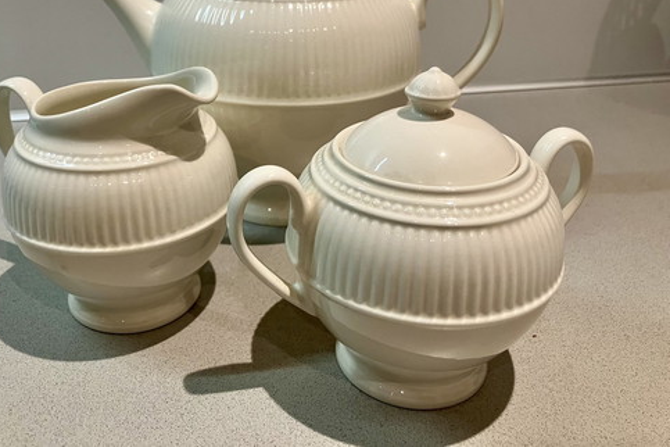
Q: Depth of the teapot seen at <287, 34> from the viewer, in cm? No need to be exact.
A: 57 cm
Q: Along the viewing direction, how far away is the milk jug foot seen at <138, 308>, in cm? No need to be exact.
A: 53 cm
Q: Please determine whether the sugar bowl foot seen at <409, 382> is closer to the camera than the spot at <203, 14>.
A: yes
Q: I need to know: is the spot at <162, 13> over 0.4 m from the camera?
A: yes
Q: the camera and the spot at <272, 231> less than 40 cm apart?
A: no
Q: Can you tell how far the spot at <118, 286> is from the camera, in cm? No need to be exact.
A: 51 cm
